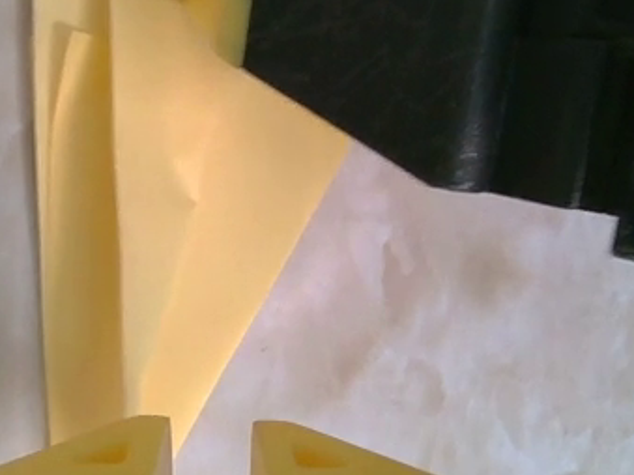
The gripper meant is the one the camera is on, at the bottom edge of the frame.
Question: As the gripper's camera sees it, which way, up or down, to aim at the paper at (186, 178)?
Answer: Up

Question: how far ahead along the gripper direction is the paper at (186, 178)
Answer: 2.2 inches

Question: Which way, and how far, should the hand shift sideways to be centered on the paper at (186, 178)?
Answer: Left 0.2 inches

